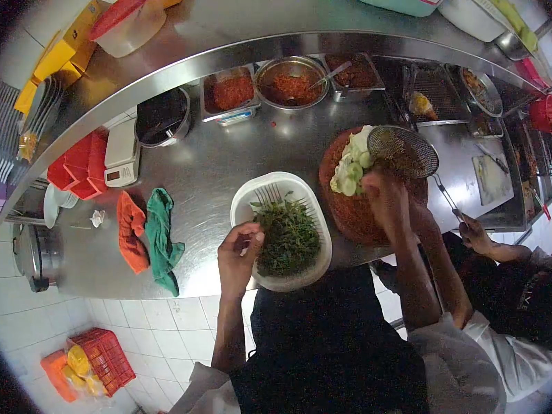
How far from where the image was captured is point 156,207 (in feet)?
1.818

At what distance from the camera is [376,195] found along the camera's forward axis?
369 millimetres

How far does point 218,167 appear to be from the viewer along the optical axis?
0.597 metres

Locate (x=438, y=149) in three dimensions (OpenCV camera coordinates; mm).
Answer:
(648, -228, 643)

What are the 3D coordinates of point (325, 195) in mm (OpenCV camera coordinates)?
(121, -27, 507)

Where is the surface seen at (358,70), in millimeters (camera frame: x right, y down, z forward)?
(252, -425, 523)

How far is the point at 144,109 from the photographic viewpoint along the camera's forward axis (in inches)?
19.67

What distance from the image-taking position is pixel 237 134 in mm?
587

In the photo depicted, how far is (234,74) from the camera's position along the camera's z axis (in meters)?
0.517

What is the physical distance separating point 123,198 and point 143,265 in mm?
222

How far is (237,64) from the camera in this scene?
1.651 ft

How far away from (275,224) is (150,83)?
2.104 feet

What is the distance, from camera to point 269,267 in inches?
18.87

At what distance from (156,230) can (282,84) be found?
1.852 feet

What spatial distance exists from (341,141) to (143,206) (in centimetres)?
61.2

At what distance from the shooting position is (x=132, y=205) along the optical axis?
54.4 centimetres
